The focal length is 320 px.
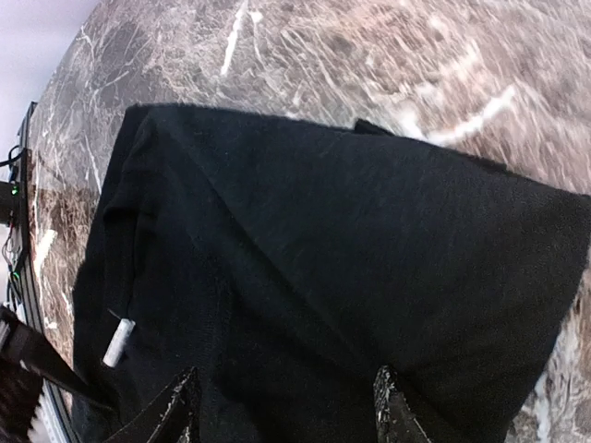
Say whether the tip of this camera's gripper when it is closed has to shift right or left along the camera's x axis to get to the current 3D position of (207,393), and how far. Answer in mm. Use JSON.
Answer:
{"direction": "left", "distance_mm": 38}

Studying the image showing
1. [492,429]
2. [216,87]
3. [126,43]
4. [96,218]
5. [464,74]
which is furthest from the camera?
[126,43]

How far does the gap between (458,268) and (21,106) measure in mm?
684

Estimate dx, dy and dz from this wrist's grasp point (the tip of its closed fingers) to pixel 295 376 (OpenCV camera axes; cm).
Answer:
(0.3, 0.8, 2.0)

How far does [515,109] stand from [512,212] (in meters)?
0.041

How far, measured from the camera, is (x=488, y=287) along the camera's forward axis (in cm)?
8.3

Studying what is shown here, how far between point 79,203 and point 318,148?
0.222 m

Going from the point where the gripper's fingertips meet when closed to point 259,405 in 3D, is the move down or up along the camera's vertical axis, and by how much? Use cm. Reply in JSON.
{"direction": "down", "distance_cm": 2.5}

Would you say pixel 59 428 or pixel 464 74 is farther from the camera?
pixel 59 428

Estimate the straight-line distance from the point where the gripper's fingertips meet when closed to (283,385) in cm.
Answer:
2.5

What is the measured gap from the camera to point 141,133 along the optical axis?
0.177 metres

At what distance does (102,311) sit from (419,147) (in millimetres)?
207

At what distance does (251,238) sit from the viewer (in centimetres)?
12.8

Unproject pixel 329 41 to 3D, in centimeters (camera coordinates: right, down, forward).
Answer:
(2.0, -8.5, 13.2)

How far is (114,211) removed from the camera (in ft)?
0.582

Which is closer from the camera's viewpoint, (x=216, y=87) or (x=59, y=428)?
(x=216, y=87)

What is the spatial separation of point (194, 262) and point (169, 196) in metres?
0.041

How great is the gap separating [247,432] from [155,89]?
0.215 m

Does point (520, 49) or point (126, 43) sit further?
point (126, 43)

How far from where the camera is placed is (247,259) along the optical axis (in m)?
0.128

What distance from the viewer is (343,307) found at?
4.17 inches

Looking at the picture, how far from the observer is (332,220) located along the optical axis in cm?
11.3

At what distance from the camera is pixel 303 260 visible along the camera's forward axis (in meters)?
0.116

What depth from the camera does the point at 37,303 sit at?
0.915ft

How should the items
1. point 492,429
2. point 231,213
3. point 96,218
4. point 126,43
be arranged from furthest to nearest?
1. point 126,43
2. point 96,218
3. point 231,213
4. point 492,429

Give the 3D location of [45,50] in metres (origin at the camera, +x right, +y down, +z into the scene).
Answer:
(-0.394, -0.281, 0.358)

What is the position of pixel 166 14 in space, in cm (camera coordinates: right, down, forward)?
(-10.0, -17.2, 21.0)
